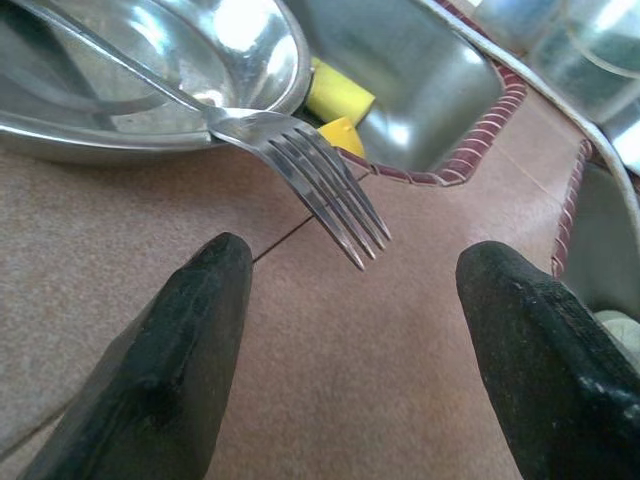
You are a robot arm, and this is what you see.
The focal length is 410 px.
Is it more than 90cm from the camera to the surface at (376, 94)? Answer yes or no.
Answer:
no
How far away does the surface at (570, 203) sit from the point where this was shot? (in centimeters) Tell me briefly.
Answer:
It's 27.2cm away.
Tell which is farther away: the surface at (215, 83) or the surface at (415, 433). Tell me briefly.
Answer:
The surface at (215, 83) lies farther out.
What is the true 3D distance from the surface at (283, 405) to the surface at (376, 94)? (in centimeters) Tell me briefly.
Answer:
About 43.1cm, straight-line.
What is the distance between the camera and the surface at (531, 326)? (in centimeters) Tell me briefly.
Answer:
Looks like 6.8cm.
distance camera the surface at (283, 405)
(in centimeters) Tell me briefly.
Answer:
Approximately 10.5cm.
Tell me the distance between the surface at (415, 433) and the surface at (215, 83). (in centimeters) Tell me briefly.
Answer:
They're about 14.6cm apart.
Taking 7.9cm as the threshold, is the surface at (57, 24) beyond it from the camera? Answer yes or no.
Answer:
yes
